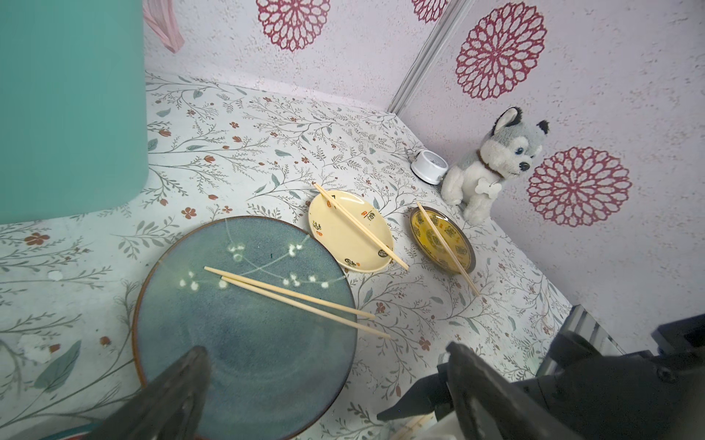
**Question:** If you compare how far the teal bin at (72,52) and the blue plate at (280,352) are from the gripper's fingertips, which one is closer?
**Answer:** blue plate

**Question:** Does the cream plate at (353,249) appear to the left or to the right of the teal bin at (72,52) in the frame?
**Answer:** right

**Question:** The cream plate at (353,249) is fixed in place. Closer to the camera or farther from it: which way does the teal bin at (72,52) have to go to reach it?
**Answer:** farther

